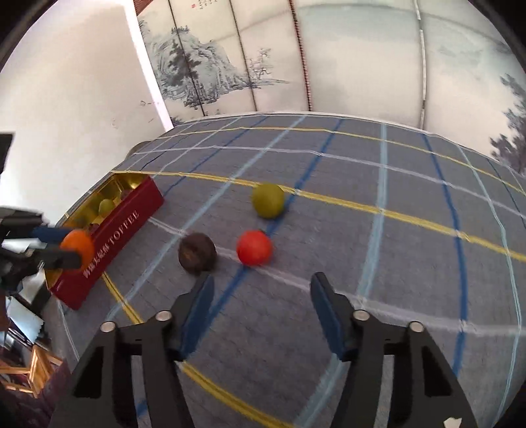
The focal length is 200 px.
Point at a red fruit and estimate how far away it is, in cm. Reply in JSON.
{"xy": [254, 246], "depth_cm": 16.6}
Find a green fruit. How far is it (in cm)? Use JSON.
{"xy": [267, 197], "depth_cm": 20.2}
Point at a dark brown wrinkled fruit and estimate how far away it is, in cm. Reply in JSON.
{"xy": [198, 254], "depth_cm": 17.3}
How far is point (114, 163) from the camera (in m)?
1.364
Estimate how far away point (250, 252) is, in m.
0.165
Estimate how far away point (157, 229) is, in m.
0.245
